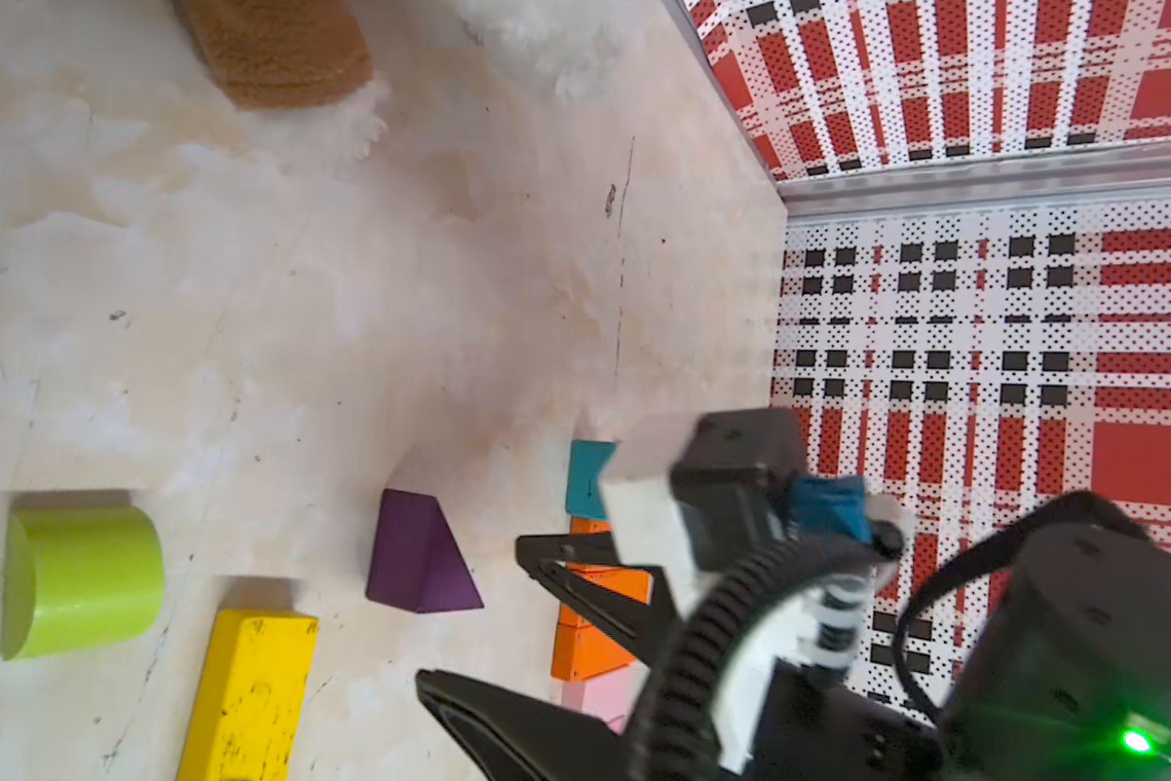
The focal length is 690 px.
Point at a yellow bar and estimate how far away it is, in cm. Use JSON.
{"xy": [239, 727], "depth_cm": 21.3}
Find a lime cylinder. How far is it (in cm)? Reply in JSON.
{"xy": [82, 559], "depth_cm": 17.2}
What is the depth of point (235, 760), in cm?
21.2
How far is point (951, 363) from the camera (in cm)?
70.3
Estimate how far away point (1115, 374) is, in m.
0.64
